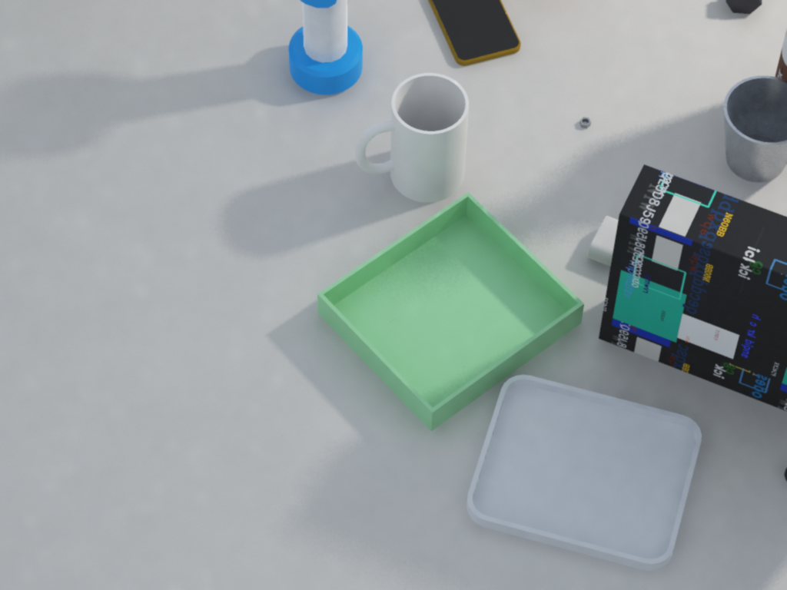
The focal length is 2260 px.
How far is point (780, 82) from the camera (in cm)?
213.0
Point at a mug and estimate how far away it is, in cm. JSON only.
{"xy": [419, 151], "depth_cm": 207.4}
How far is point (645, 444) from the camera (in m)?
1.99
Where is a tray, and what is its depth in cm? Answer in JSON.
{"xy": [585, 472], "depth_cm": 197.8}
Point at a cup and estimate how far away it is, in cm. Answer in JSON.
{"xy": [756, 127], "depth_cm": 217.7}
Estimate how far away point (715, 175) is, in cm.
216.1
